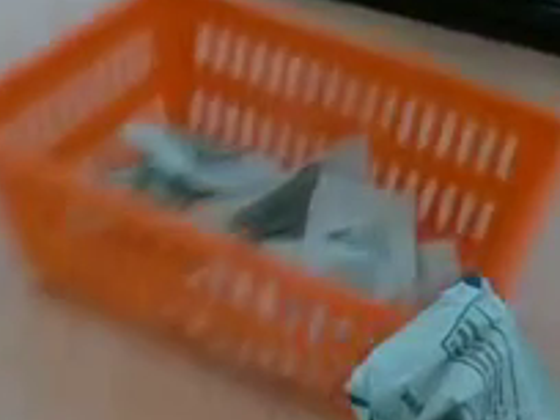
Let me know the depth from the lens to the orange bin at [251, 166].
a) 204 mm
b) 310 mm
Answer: b)
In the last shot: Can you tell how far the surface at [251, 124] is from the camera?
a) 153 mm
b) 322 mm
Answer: b)
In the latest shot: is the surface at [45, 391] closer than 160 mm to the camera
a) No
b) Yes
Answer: a)
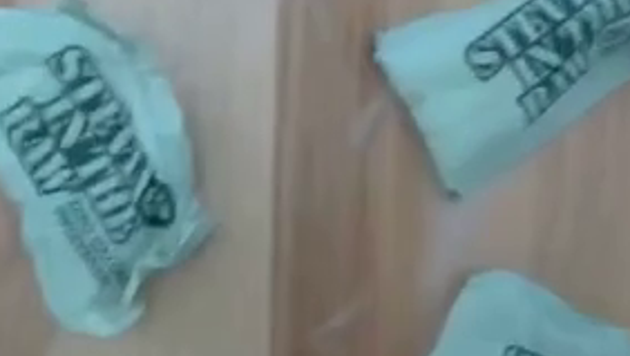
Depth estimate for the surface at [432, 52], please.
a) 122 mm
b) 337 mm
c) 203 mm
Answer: a)
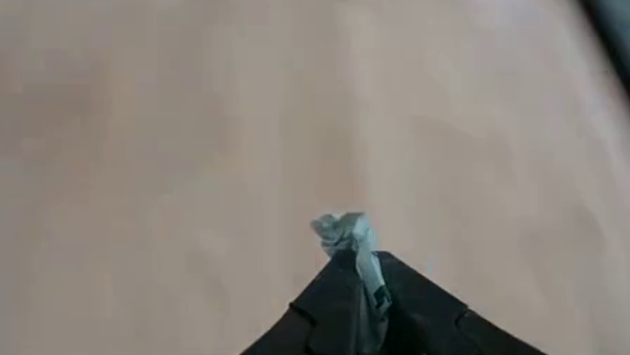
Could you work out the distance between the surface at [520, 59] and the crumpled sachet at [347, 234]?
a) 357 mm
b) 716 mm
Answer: a)
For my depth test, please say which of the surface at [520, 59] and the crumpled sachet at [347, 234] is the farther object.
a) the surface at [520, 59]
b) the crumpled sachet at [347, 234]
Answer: a)
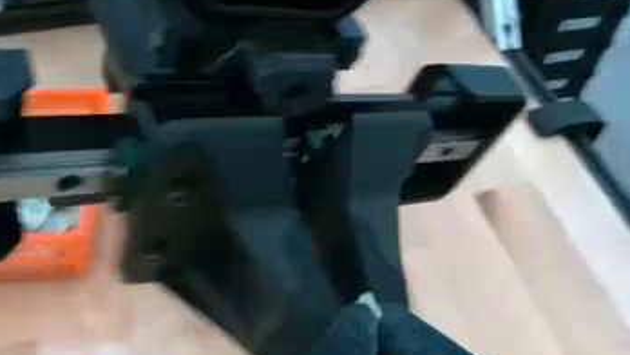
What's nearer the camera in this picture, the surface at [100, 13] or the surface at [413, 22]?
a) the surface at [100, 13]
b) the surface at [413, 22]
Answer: a)
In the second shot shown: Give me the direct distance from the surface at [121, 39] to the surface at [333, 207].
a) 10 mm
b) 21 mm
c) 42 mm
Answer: c)
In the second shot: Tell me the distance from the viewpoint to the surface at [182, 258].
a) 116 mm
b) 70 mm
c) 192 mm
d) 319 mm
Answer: a)
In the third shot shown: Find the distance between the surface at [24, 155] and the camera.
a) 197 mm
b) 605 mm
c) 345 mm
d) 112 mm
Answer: a)
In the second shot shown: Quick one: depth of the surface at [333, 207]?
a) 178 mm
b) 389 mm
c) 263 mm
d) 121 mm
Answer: d)
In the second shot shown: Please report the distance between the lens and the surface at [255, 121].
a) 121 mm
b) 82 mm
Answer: a)
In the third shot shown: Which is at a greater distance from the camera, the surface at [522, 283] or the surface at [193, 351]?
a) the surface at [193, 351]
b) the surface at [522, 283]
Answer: b)
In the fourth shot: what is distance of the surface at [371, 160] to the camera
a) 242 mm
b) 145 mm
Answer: b)
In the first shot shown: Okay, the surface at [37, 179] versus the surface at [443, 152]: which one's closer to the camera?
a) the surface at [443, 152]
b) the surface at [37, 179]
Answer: b)
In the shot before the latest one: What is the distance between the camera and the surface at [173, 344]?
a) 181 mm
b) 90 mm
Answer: a)
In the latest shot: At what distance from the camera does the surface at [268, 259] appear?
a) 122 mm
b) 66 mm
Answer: a)
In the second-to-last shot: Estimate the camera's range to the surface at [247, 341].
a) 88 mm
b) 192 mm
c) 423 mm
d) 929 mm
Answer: b)
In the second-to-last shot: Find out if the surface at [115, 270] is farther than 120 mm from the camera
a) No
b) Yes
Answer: b)
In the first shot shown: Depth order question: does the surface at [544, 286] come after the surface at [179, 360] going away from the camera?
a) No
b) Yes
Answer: b)
